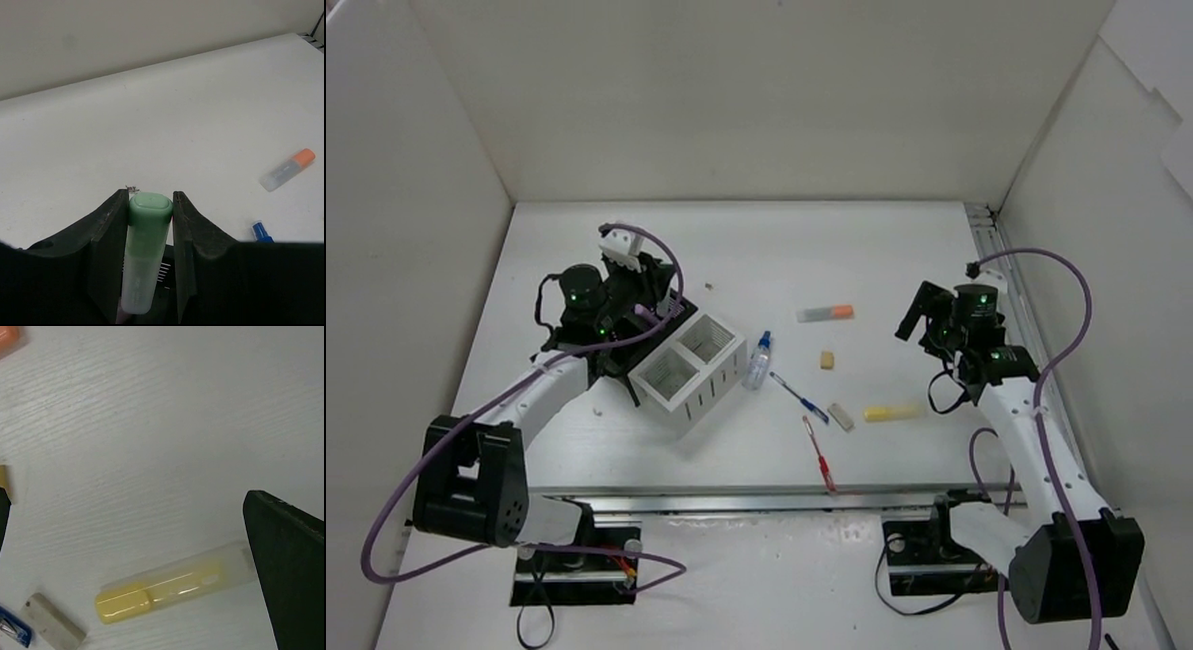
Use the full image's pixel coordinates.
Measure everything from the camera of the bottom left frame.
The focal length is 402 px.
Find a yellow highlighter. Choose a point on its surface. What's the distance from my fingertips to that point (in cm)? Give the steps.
Where the fingertips would meet: at (123, 498), depth ~ 14.9 cm
Yellow highlighter: at (173, 583), depth ~ 28.4 cm
Ahead = object depth - fingertip depth = 28.4 - 14.9 = 13.5 cm
Right of the fingertips ~ 3.5 cm
Down from the fingertips ~ 8.0 cm
Total distance = sqrt(ahead**2 + right**2 + down**2) = sqrt(13.5**2 + 3.5**2 + 8.0**2) = 16.1 cm
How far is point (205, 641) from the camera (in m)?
0.288
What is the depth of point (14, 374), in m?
0.332
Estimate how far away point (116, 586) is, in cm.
30.6
